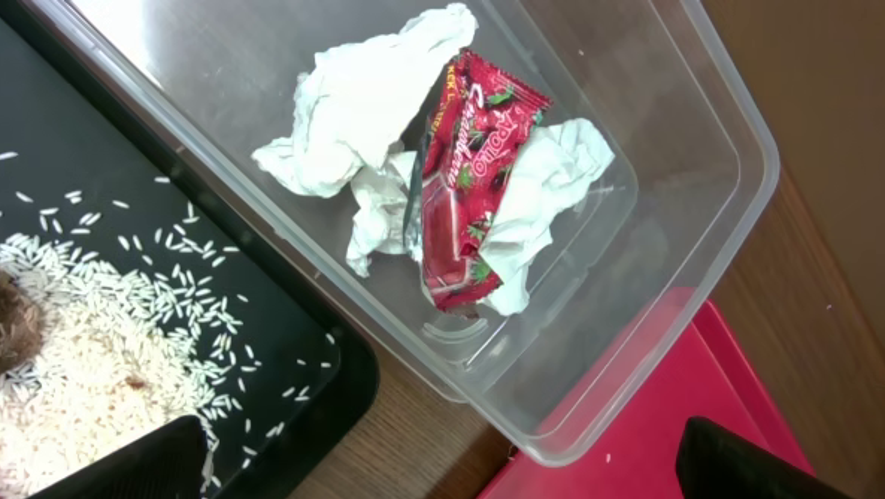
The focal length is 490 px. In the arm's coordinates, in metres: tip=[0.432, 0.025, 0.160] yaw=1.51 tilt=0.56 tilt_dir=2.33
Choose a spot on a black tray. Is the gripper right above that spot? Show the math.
Black tray: pixel (93, 151)
Where the gripper would land: (315, 318)
Error right in the image: about -0.095 m
Error up in the image: about 0.077 m
Image right, in the arm's axes = (cos(yaw), sin(yaw)) = (cos(1.51), sin(1.51)) = (0.061, 0.998)
Image up, in the arm's axes = (-sin(yaw), cos(yaw)) = (-0.998, 0.061)
Move = error right * image right + error up * image up = -0.095 * (0.061, 0.998) + 0.077 * (-0.998, 0.061) = (-0.083, -0.090) m
Goal = tip + move = (0.432, 0.025) + (-0.083, -0.090) = (0.349, -0.065) m
Length of the move = sqrt((-0.083)^2 + (-0.090)^2) = 0.122 m
Lined up (within 0.02 m)? 0.122 >= 0.02, so no
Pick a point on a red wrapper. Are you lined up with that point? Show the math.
Red wrapper: pixel (491, 109)
Where the gripper would land: (315, 318)
Error right in the image: about 0.081 m
Error up in the image: about 0.106 m
Image right, in the arm's axes = (cos(yaw), sin(yaw)) = (cos(1.51), sin(1.51)) = (0.061, 0.998)
Image up, in the arm's axes = (-sin(yaw), cos(yaw)) = (-0.998, 0.061)
Move = error right * image right + error up * image up = 0.081 * (0.061, 0.998) + 0.106 * (-0.998, 0.061) = (-0.101, 0.087) m
Goal = tip + move = (0.432, 0.025) + (-0.101, 0.087) = (0.331, 0.112) m
Length of the move = sqrt((-0.101)^2 + 0.087^2) = 0.133 m
Lined up (within 0.02 m)? 0.133 >= 0.02, so no
